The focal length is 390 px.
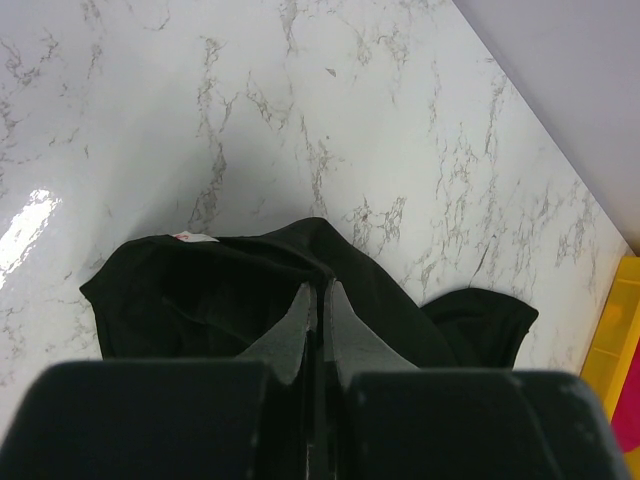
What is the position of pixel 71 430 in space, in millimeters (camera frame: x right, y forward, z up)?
(-20, 30, -15)

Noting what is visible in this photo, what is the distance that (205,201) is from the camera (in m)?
0.33

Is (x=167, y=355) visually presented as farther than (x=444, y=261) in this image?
No

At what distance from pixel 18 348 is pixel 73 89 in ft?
0.62

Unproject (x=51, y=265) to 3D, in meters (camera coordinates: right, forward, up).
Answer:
(-0.199, 0.282, -0.017)

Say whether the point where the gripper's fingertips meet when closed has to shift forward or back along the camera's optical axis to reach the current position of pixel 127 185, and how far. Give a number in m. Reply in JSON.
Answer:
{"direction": "forward", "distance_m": 0.151}

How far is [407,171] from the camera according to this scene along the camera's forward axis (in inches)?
16.89

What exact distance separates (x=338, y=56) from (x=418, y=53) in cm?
10.2

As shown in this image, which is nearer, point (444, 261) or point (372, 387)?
point (372, 387)

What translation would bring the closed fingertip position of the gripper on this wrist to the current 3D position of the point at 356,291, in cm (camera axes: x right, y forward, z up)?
(3.2, 23.8, -3.1)

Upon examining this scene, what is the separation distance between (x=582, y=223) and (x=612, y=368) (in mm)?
230

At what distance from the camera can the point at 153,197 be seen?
31.0cm

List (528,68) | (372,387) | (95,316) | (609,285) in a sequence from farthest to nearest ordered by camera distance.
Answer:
(609,285) → (528,68) → (95,316) → (372,387)

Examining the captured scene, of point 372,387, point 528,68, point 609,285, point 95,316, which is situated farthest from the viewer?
point 609,285

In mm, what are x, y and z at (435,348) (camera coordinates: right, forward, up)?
(124, 441, -120)

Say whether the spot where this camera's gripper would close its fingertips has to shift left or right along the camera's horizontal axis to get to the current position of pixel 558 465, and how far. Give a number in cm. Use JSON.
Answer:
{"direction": "right", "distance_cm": 1.9}

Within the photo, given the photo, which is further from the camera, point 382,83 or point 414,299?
point 414,299

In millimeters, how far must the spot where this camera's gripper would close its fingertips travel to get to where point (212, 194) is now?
214

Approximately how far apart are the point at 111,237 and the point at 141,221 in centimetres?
2.5

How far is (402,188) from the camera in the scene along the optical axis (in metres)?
0.43

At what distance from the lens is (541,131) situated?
1.753 ft

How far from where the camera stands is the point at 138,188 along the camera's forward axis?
30.4cm

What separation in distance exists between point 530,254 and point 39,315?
0.56 m

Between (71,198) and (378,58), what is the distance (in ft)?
1.01

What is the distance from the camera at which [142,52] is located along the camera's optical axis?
296mm

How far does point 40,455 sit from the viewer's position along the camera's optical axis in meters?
0.03

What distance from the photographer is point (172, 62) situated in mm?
307
